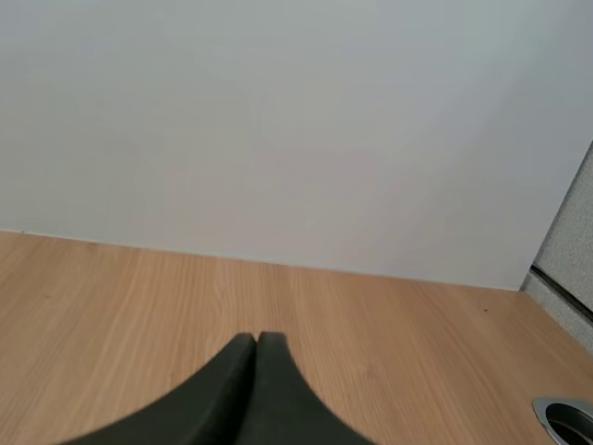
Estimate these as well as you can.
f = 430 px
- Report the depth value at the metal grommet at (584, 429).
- 13.8 in
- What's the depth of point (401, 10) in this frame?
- 15.3 in
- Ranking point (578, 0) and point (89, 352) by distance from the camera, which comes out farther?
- point (578, 0)
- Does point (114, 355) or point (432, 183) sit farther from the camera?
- point (432, 183)
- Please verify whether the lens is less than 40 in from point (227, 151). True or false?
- true
